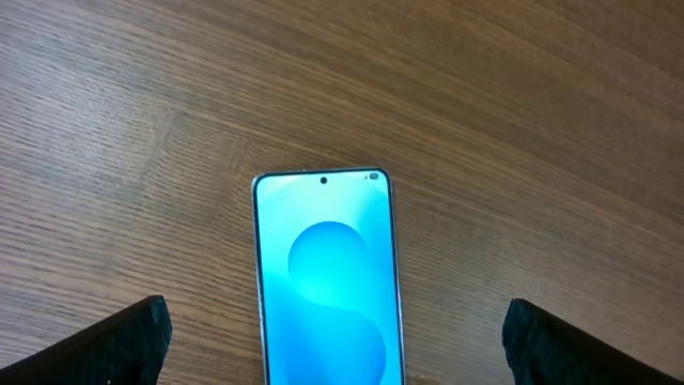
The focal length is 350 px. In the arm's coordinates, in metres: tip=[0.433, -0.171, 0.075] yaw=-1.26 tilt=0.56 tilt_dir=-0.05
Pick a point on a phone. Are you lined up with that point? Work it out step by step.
Phone: at (324, 210)
Spot straight below the gripper: (305, 269)
Gap right in the image ≈ 0.009 m
Gap up in the image ≈ 0.030 m
Image right, in the arm's axes = (cos(yaw), sin(yaw)) = (cos(-1.26), sin(-1.26)) = (0.306, -0.952)
Image up, in the arm's axes = (-sin(yaw), cos(yaw)) = (0.952, 0.306)
Move = gap right · image right + gap up · image up = 0.009 · (0.306, -0.952) + 0.030 · (0.952, 0.306) = (0.031, 0.001) m
Goal = tip + move = (0.433, -0.171) + (0.031, 0.001) = (0.464, -0.170) m
Length of the move = √(0.031² + 0.001²) = 0.031 m
Lined up (within 0.02 m)? 0.031 ≥ 0.02, so no
